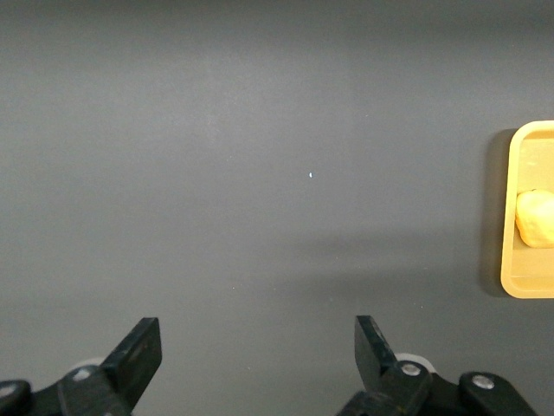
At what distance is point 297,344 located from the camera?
561 millimetres

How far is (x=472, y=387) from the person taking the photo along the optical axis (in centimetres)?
9.6

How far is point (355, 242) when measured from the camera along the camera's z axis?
0.532 meters

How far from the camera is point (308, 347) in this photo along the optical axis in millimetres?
561

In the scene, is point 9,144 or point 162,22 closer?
point 162,22

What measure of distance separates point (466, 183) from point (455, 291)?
0.573 ft

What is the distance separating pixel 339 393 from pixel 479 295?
0.927 ft

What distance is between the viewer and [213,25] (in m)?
0.491

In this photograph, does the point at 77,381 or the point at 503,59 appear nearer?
the point at 77,381

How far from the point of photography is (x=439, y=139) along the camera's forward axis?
1.656 ft

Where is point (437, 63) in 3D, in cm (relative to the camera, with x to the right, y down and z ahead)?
(23.2, -21.7, 48.9)

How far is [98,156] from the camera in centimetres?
52.4

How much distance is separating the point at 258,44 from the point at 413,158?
0.944 feet

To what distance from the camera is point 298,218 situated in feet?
1.737

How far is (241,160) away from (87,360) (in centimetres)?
43.8

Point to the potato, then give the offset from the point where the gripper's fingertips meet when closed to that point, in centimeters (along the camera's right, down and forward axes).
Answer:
(537, 217), offset (37.7, -5.5, 30.7)

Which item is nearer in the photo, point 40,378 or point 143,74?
point 143,74

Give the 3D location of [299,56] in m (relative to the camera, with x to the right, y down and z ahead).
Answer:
(0.029, -0.229, 0.494)
